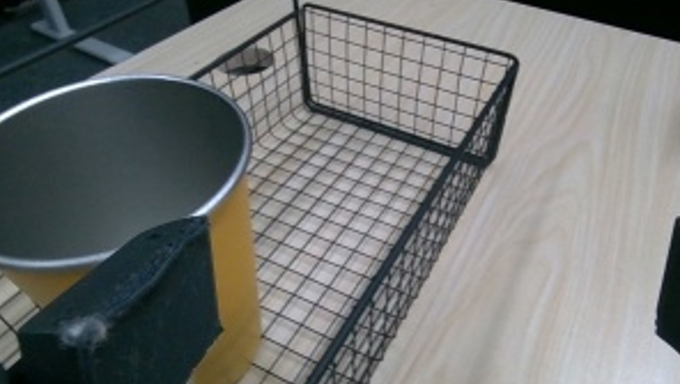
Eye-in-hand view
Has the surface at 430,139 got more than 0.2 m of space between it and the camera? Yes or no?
yes
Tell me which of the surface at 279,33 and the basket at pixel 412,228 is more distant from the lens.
Looks like the surface at 279,33.
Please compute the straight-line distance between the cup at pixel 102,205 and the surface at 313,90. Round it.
Around 0.22 m, point to point.
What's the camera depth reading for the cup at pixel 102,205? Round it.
It's about 0.21 m away.
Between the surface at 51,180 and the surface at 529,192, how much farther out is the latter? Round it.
Just about 0.12 m.
